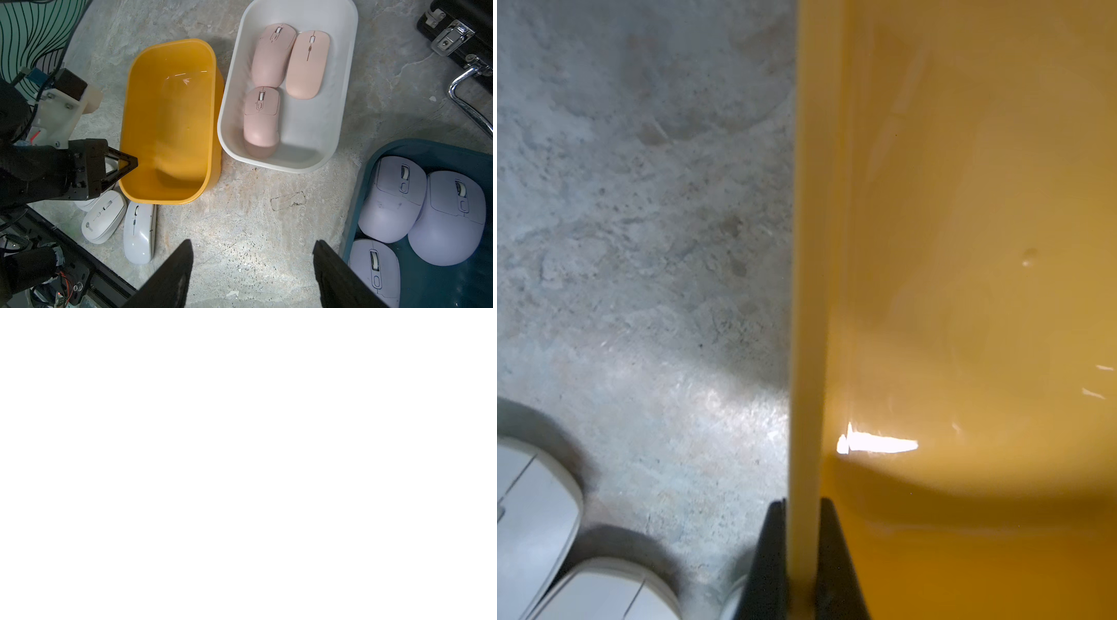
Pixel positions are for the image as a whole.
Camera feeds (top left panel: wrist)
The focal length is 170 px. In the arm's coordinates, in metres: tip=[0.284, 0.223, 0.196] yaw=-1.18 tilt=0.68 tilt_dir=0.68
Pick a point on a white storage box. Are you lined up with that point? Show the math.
White storage box: at (306, 149)
Where the gripper would land if lowered straight down: (276, 209)
Offset right in the picture ≈ 0.050 m
Offset up in the picture ≈ 0.090 m
Picture right, in the arm's axes = (cos(yaw), sin(yaw)) = (cos(-1.18), sin(-1.18)) = (0.381, -0.925)
Picture up, in the arm's axes = (-sin(yaw), cos(yaw)) = (0.925, 0.381)
Move = offset right * picture right + offset up * picture up = 0.050 * (0.381, -0.925) + 0.090 * (0.925, 0.381) = (0.102, -0.012) m
Goal = tip + move = (0.284, 0.223) + (0.102, -0.012) = (0.386, 0.211) m
Distance to move = sqrt(0.102^2 + (-0.012)^2) = 0.103 m
Lined up (within 0.02 m)? 0.103 >= 0.02, so no
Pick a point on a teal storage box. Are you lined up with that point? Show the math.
Teal storage box: at (400, 149)
Where the gripper would land if lowered straight down: (276, 209)
Offset right in the picture ≈ 0.156 m
Offset up in the picture ≈ 0.077 m
Picture right, in the arm's axes = (cos(yaw), sin(yaw)) = (cos(-1.18), sin(-1.18)) = (0.381, -0.925)
Picture up, in the arm's axes = (-sin(yaw), cos(yaw)) = (0.925, 0.381)
Move = offset right * picture right + offset up * picture up = 0.156 * (0.381, -0.925) + 0.077 * (0.925, 0.381) = (0.131, -0.115) m
Goal = tip + move = (0.284, 0.223) + (0.131, -0.115) = (0.415, 0.108) m
Distance to move = sqrt(0.131^2 + (-0.115)^2) = 0.174 m
Lined up (within 0.02 m)? 0.174 >= 0.02, so no
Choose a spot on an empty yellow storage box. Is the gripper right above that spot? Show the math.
Empty yellow storage box: at (170, 120)
Where the gripper would land if lowered straight down: (276, 209)
Offset right in the picture ≈ -0.208 m
Offset up in the picture ≈ 0.155 m
Picture right, in the arm's axes = (cos(yaw), sin(yaw)) = (cos(-1.18), sin(-1.18)) = (0.381, -0.925)
Picture up, in the arm's axes = (-sin(yaw), cos(yaw)) = (0.925, 0.381)
Move = offset right * picture right + offset up * picture up = -0.208 * (0.381, -0.925) + 0.155 * (0.925, 0.381) = (0.064, 0.251) m
Goal = tip + move = (0.284, 0.223) + (0.064, 0.251) = (0.348, 0.474) m
Distance to move = sqrt(0.064^2 + 0.251^2) = 0.259 m
Lined up (within 0.02 m)? 0.259 >= 0.02, so no
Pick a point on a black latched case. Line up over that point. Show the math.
Black latched case: at (453, 34)
Where the gripper would land if lowered straight down: (276, 209)
Offset right in the picture ≈ 0.235 m
Offset up in the picture ≈ 0.218 m
Picture right, in the arm's axes = (cos(yaw), sin(yaw)) = (cos(-1.18), sin(-1.18)) = (0.381, -0.925)
Picture up, in the arm's axes = (-sin(yaw), cos(yaw)) = (0.925, 0.381)
Move = offset right * picture right + offset up * picture up = 0.235 * (0.381, -0.925) + 0.218 * (0.925, 0.381) = (0.291, -0.134) m
Goal = tip + move = (0.284, 0.223) + (0.291, -0.134) = (0.575, 0.089) m
Distance to move = sqrt(0.291^2 + (-0.134)^2) = 0.320 m
Lined up before moving (within 0.02 m)? 0.320 >= 0.02, so no
